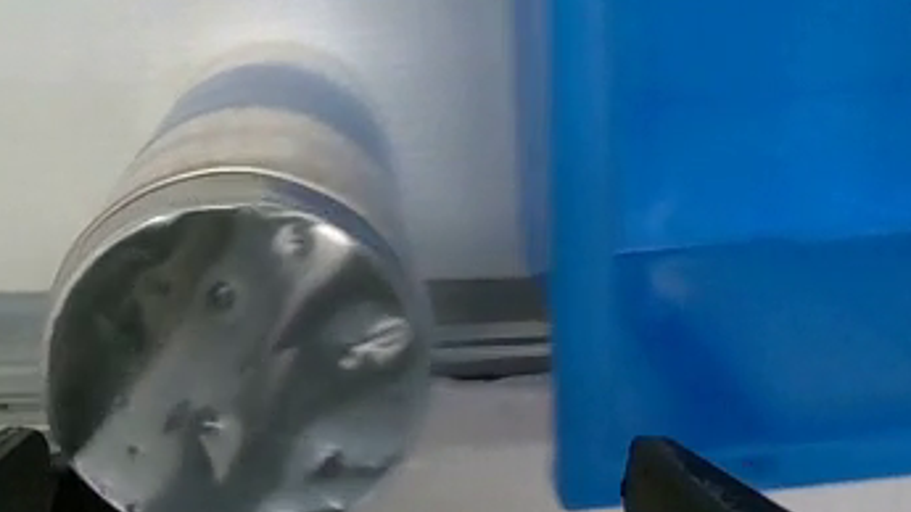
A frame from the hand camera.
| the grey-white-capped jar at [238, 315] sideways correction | Left by 1.3 cm |
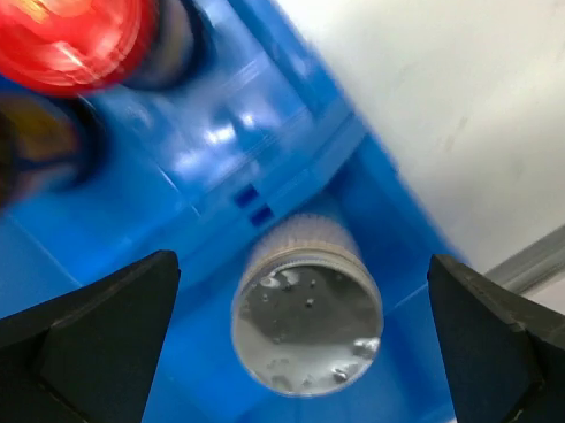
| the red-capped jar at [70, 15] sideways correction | Left by 7.8 cm |
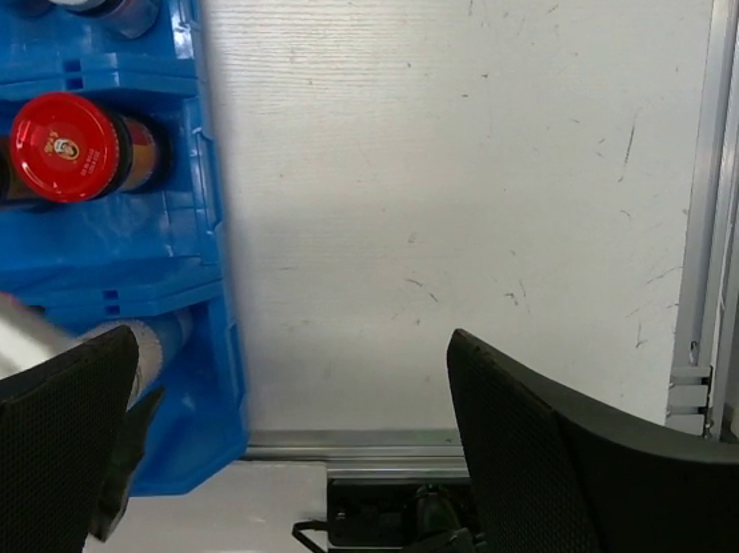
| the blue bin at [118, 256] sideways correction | Left by 17.0 cm |
